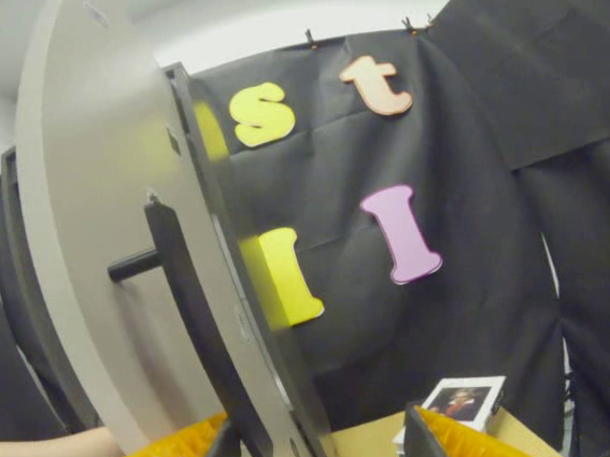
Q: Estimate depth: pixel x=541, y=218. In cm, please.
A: Depth: 91 cm.
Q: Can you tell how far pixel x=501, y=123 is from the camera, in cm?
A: The depth is 95 cm.
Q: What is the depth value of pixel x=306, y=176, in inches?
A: Approximately 41 in.
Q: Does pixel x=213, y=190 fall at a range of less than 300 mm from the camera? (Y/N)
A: N
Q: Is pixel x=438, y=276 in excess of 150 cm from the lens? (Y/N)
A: N
